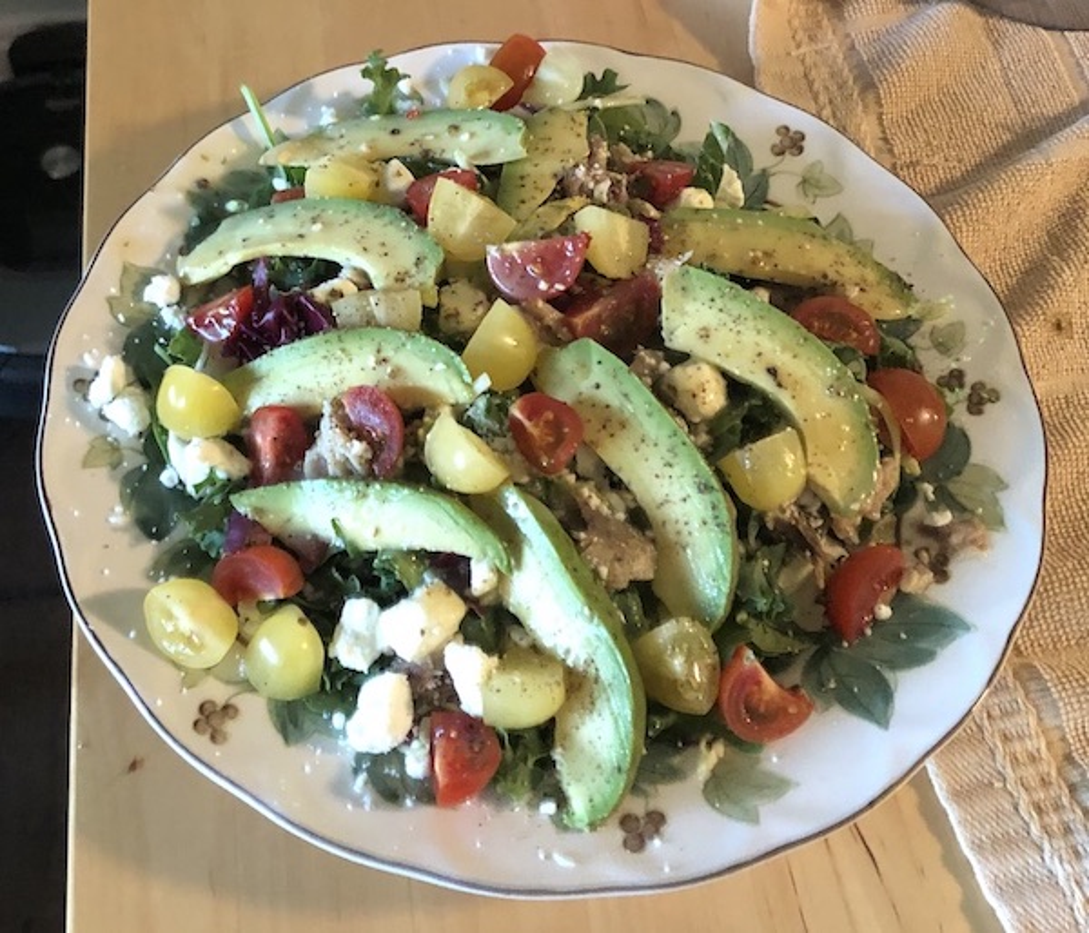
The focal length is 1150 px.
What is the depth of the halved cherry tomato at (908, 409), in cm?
37.3
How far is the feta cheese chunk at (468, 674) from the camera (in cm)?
30.6
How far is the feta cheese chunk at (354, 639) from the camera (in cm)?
31.5
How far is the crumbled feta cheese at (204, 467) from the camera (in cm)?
33.9
